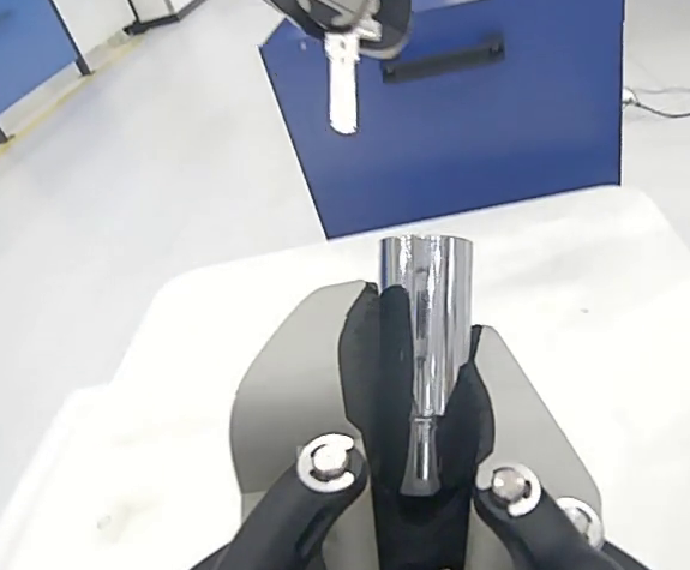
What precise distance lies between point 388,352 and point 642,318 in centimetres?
44.1

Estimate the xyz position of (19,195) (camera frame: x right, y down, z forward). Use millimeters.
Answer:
(-1676, -460, 3235)

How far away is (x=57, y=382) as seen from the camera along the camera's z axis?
1.733 metres

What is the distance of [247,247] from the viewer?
2.055 m

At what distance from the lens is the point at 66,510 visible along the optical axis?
43.9 centimetres

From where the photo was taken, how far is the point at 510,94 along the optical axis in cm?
66.9

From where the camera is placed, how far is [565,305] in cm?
51.5

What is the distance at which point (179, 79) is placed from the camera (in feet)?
14.198

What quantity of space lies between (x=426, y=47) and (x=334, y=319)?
62.1 cm

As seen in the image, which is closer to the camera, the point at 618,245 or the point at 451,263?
the point at 451,263

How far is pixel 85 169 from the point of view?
3268 millimetres

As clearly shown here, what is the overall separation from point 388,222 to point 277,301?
21.2 centimetres

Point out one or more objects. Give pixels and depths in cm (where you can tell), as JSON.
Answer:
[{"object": "chrome cylinder", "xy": [426, 299], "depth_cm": 11.2}, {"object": "silver key", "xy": [342, 90]}]

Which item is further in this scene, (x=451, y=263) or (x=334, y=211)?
(x=334, y=211)

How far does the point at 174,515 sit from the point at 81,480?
10.3 cm

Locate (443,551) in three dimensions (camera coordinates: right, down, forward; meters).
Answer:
(0.017, 0.048, 0.099)

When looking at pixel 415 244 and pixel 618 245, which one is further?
pixel 618 245

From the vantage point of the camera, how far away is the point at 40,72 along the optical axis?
4715 millimetres
